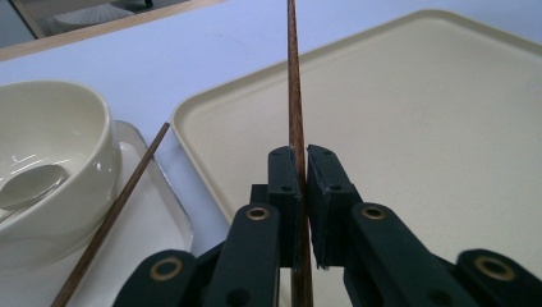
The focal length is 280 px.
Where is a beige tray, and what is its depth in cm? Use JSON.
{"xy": [422, 88], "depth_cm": 27.1}
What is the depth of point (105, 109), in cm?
15.4
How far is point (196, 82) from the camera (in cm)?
28.9
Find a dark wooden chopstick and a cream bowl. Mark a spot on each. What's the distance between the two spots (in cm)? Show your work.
Dark wooden chopstick: pixel (82, 264), depth ≈ 14.4 cm
Cream bowl: pixel (56, 124), depth ≈ 18.8 cm
Offset in the image plane ≈ 9.1 cm
Depth offset = 18.8 - 14.4 = 4.4 cm
Distance = √(offset in the image plane² + depth offset²) = √(9.1² + 4.4²) = 10.1 cm
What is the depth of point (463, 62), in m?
0.302
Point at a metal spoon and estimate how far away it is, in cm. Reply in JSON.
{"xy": [32, 184], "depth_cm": 17.9}
